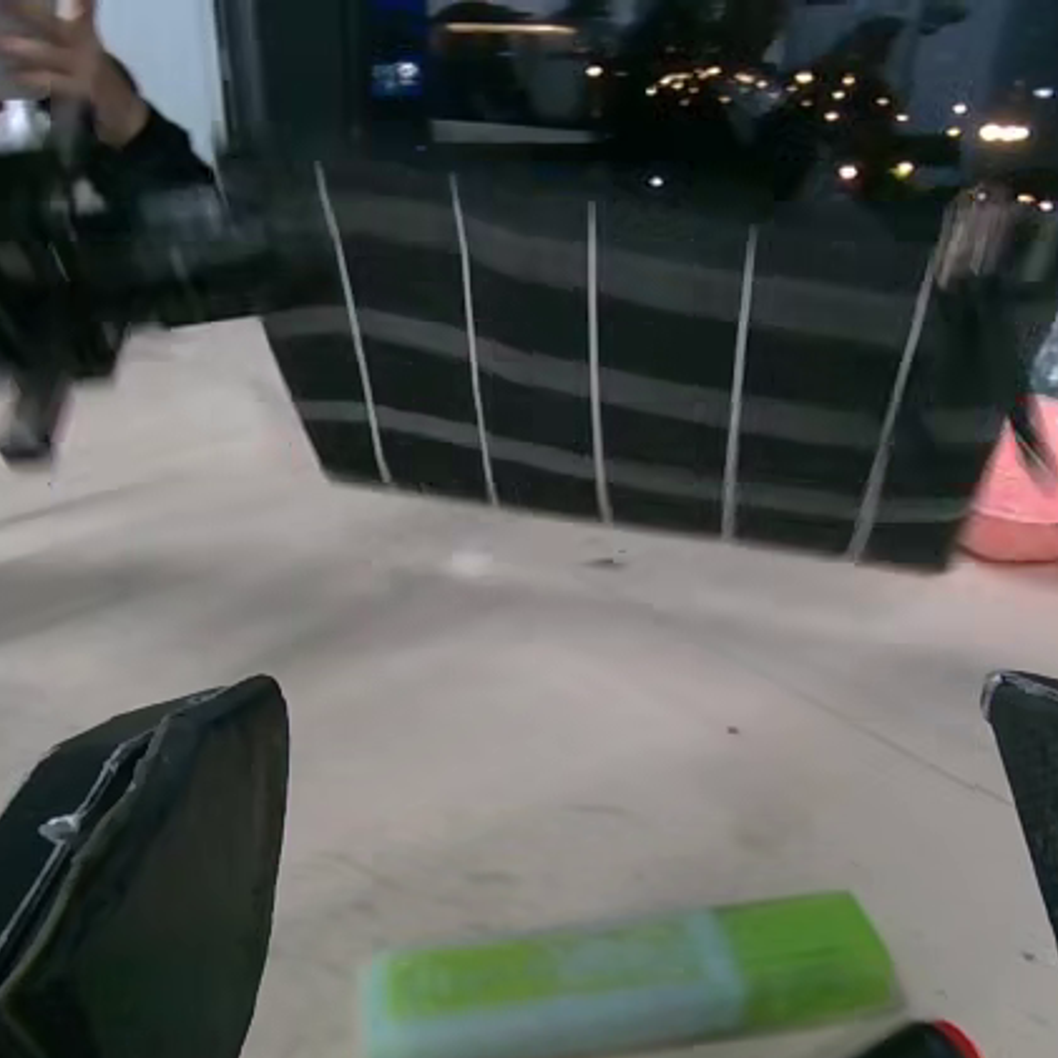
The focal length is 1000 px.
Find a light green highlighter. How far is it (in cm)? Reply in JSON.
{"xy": [709, 973], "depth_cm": 20.3}
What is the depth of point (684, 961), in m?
0.21
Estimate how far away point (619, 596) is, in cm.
36.7
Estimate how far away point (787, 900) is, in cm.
22.0
